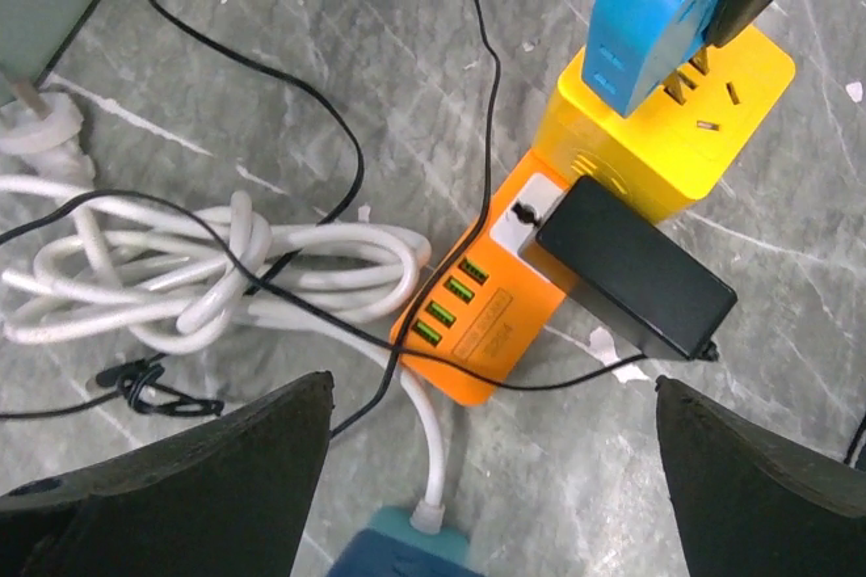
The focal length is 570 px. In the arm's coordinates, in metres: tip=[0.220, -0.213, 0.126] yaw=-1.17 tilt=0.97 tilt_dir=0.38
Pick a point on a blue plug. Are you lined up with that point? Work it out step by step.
Blue plug: pixel (646, 36)
Going straight down, the gripper lands at: (494, 377)
Error right in the image ≈ 0.031 m
Error up in the image ≈ 0.074 m
Image right, in the arm's axes = (cos(yaw), sin(yaw)) = (cos(-1.17), sin(-1.17)) = (0.390, -0.921)
Image up, in the arm's axes = (-sin(yaw), cos(yaw)) = (0.921, 0.390)
Move = error right × image right + error up × image up = 0.031 × (0.390, -0.921) + 0.074 × (0.921, 0.390) = (0.080, 0.000) m
Goal = tip + move = (0.220, -0.213) + (0.080, 0.000) = (0.300, -0.213) m
Distance to move = √(0.080² + 0.000²) = 0.080 m
Lined up (within 0.02 m)? 0.080 ≥ 0.02, so no
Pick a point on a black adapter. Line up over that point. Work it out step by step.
Black adapter: pixel (604, 255)
Going straight down, the gripper lands at: (494, 377)
Error right in the image ≈ 0.037 m
Error up in the image ≈ 0.043 m
Image right, in the arm's axes = (cos(yaw), sin(yaw)) = (cos(-1.17), sin(-1.17)) = (0.390, -0.921)
Image up, in the arm's axes = (-sin(yaw), cos(yaw)) = (0.921, 0.390)
Move = error right × image right + error up × image up = 0.037 × (0.390, -0.921) + 0.043 × (0.921, 0.390) = (0.054, -0.017) m
Goal = tip + move = (0.220, -0.213) + (0.054, -0.017) = (0.274, -0.230) m
Distance to move = √(0.054² + (-0.017)²) = 0.057 m
Lined up already (within 0.02 m)? 0.057 ≥ 0.02, so no
